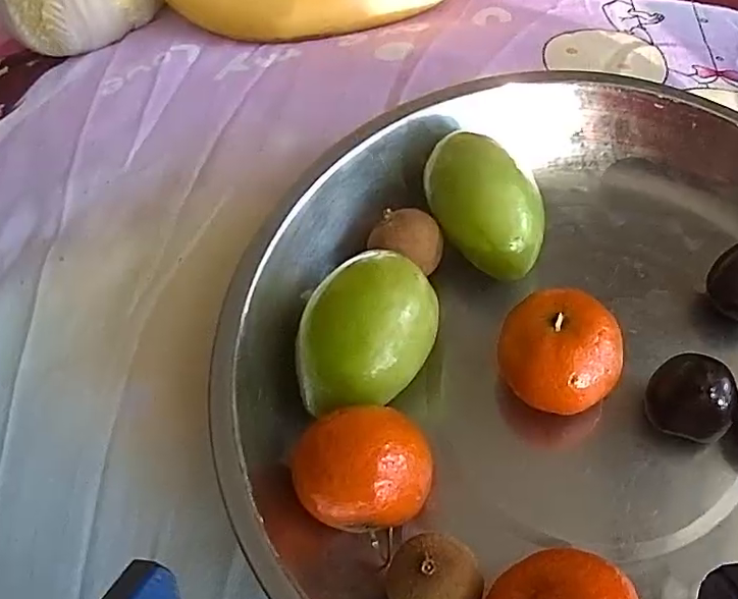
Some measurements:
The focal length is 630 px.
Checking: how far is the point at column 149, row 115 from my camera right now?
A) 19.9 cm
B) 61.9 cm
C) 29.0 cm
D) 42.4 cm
C) 29.0 cm
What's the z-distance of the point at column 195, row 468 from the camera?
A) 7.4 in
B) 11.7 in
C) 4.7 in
A) 7.4 in
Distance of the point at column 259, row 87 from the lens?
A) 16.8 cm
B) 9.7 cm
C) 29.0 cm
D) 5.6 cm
C) 29.0 cm
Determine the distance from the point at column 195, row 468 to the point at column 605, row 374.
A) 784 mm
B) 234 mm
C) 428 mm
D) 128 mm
D) 128 mm
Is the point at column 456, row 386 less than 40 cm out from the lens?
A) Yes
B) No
A) Yes
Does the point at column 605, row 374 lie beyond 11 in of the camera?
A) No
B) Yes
A) No
